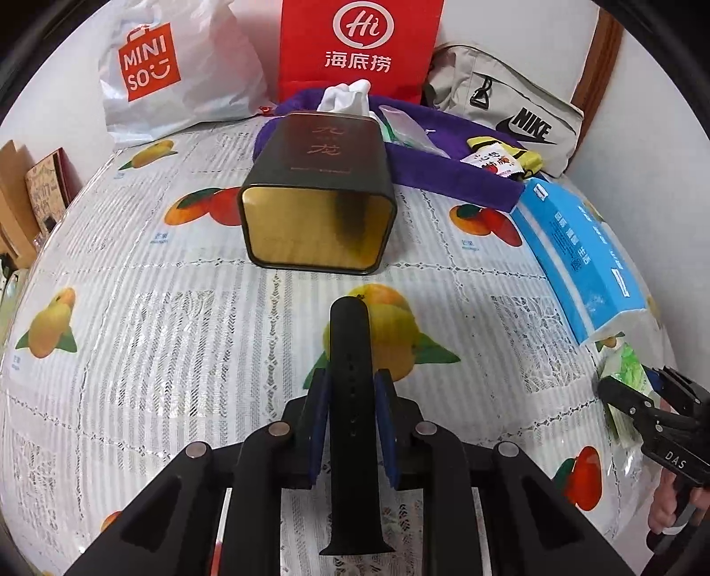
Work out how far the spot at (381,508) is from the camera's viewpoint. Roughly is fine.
The depth is 10 centimetres.
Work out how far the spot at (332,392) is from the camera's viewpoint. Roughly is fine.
The depth is 12 centimetres.
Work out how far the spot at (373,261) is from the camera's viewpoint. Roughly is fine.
The depth is 16 centimetres.
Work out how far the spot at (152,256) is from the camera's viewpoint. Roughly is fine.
The depth is 16 centimetres.
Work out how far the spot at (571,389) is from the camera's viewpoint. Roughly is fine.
The depth is 14 centimetres.
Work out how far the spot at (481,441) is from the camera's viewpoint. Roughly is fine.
The depth is 12 centimetres.
